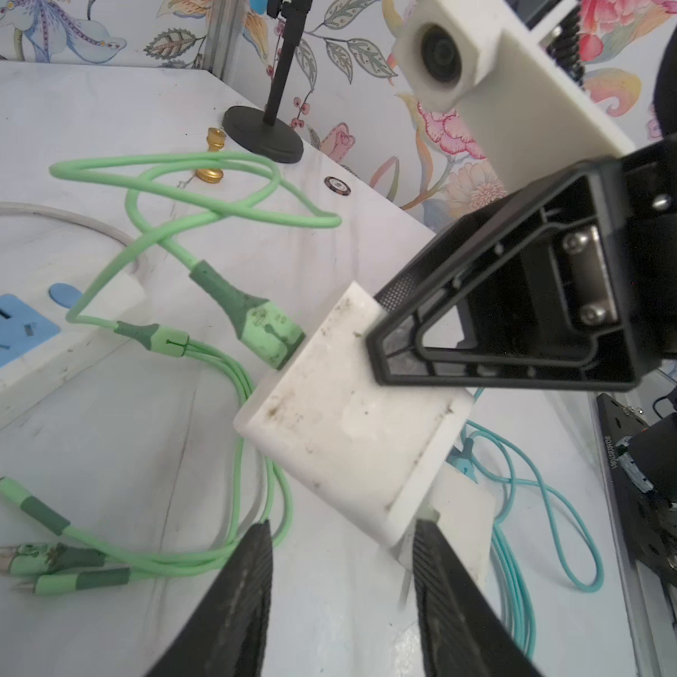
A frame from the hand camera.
Determine if the end effector, advanced 0.01 meters along its pointing direction, would still be short of the white charger adapter. Yes or no? Answer: yes
From the wrist cam's point of view, where is the white charger adapter relative to the gripper's aim, horizontally and vertically, in m? Use signs: + is right and up. Answer: -0.002, +0.025
